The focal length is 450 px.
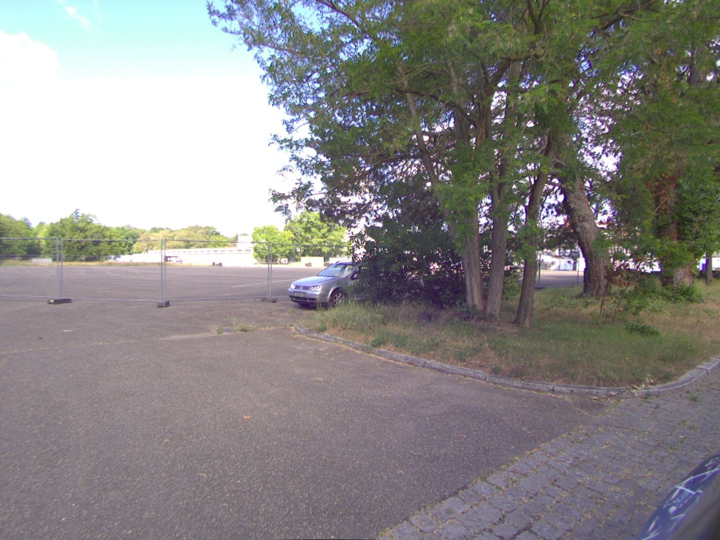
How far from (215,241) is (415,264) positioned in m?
7.06

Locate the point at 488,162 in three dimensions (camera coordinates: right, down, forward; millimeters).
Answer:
(1487, -1207, 5312)

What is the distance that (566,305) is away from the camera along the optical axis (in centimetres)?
1277

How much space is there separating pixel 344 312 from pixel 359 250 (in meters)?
2.28

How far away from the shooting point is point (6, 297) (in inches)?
569

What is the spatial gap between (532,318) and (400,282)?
3176mm

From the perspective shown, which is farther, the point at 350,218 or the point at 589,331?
the point at 350,218

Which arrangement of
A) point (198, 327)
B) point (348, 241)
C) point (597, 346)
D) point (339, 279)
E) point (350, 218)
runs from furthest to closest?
point (350, 218) → point (339, 279) → point (348, 241) → point (198, 327) → point (597, 346)

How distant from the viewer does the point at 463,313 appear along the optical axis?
9447 mm

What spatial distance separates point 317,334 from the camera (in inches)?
345

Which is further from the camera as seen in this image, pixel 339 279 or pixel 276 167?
pixel 339 279

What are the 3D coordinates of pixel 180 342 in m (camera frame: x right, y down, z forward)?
(-3.23, 1.25, 7.84)

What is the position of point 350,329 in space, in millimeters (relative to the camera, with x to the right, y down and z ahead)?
(-196, 1090, 8534)

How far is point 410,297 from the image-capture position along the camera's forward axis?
1099 cm

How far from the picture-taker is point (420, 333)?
819 cm

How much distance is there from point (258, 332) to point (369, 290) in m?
3.18

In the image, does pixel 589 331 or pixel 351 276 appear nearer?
pixel 589 331

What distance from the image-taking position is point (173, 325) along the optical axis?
9.66 meters

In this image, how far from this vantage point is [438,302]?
1148 cm

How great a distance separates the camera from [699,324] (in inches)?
414

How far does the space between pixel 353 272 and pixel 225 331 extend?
4.16 m

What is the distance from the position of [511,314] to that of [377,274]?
3.62 metres

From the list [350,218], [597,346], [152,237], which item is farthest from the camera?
[350,218]
